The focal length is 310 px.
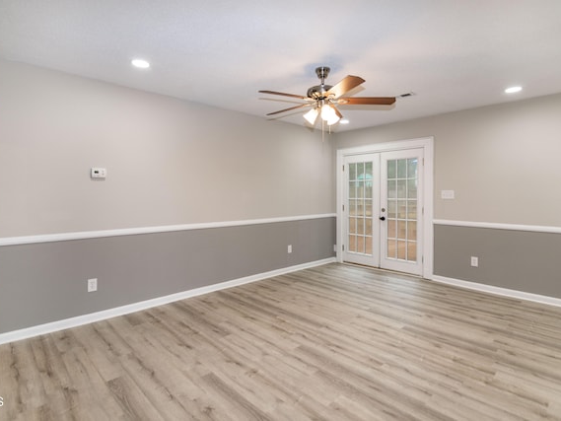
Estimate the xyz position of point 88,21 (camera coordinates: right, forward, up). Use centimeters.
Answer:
(-131, 216, 129)

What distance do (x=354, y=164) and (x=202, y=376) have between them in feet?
14.3

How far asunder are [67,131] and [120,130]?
0.49m

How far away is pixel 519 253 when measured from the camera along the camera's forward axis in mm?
3867

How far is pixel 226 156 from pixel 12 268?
2.57 metres

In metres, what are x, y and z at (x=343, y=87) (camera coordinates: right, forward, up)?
(0.51, 2.49, 0.99)

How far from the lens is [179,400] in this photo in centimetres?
202

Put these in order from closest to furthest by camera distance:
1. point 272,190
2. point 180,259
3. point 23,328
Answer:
1. point 23,328
2. point 180,259
3. point 272,190

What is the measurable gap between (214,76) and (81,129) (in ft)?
4.70

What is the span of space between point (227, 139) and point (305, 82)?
1.53m

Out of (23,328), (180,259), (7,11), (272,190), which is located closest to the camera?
(7,11)

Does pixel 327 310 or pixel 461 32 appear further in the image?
pixel 327 310

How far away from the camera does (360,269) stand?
5.32 m

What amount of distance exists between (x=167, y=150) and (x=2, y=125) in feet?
4.78

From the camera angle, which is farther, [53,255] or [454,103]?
[454,103]

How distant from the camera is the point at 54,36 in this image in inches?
94.0

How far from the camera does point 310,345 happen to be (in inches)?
107

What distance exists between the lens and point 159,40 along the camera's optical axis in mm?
2418

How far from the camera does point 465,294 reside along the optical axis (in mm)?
4024

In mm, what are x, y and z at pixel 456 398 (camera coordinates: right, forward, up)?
(1137, 1988, -1212)

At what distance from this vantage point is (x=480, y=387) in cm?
209

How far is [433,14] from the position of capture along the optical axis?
2.02 metres

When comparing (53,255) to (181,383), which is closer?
(181,383)
